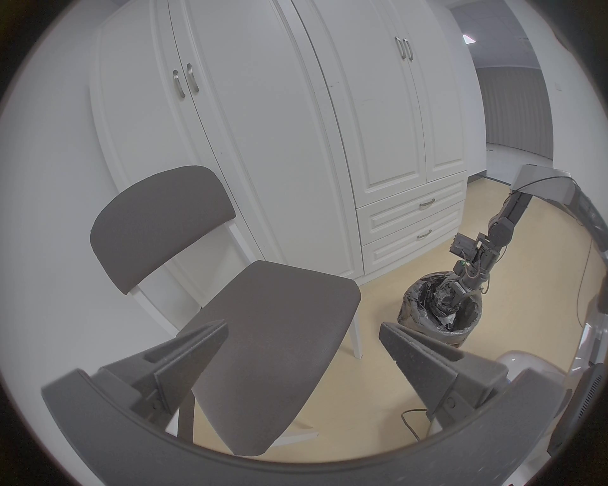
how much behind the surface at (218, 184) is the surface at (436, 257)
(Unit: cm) 37.0
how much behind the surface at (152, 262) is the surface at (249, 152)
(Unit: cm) 14.3
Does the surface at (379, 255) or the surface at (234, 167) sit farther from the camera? surface at (379, 255)
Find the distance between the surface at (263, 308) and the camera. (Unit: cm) 35.1
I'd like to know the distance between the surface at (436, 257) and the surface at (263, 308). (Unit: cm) 99.5
